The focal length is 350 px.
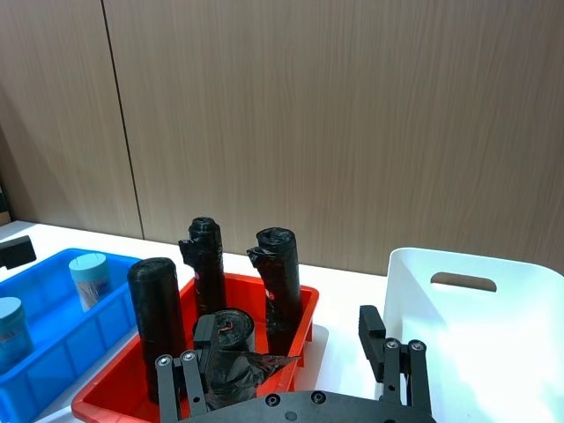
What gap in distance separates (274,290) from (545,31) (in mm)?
461

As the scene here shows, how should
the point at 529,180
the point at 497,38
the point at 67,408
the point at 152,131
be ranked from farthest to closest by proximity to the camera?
1. the point at 152,131
2. the point at 529,180
3. the point at 497,38
4. the point at 67,408

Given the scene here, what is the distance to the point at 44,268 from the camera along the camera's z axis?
0.522 meters

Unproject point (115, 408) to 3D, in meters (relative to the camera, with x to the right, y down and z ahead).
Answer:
(-0.161, 0.192, 0.336)

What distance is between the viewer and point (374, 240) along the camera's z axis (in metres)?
0.597

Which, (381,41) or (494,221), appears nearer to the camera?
(381,41)

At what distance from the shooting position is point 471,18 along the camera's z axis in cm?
44.5

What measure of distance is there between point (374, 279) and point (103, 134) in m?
0.594

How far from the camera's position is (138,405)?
366 mm

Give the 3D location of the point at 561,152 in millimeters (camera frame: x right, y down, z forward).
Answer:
(382, -81, 467)

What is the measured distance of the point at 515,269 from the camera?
0.425 m

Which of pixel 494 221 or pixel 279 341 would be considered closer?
pixel 279 341

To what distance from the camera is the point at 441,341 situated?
46.1 centimetres

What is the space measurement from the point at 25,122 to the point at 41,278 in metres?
0.412

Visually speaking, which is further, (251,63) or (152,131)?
(152,131)

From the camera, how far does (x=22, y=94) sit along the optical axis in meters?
0.713

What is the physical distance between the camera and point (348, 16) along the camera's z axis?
48.8 centimetres

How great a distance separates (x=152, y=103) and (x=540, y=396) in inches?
27.85

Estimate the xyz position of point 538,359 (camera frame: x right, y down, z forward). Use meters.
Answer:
(0.307, 0.176, 0.410)

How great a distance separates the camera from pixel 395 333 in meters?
0.469

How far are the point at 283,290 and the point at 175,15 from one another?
478 millimetres

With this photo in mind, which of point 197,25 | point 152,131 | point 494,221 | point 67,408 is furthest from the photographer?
point 152,131

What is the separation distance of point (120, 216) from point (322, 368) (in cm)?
55.5
